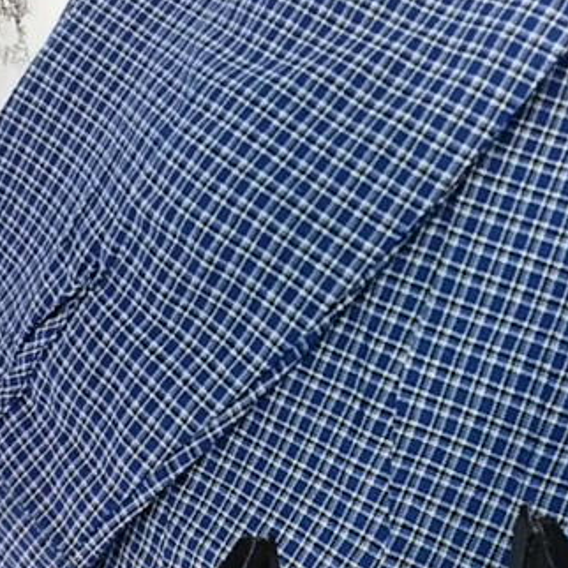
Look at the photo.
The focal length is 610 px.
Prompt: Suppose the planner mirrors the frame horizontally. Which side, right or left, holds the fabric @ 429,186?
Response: Left

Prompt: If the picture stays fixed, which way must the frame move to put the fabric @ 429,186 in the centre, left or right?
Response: Right

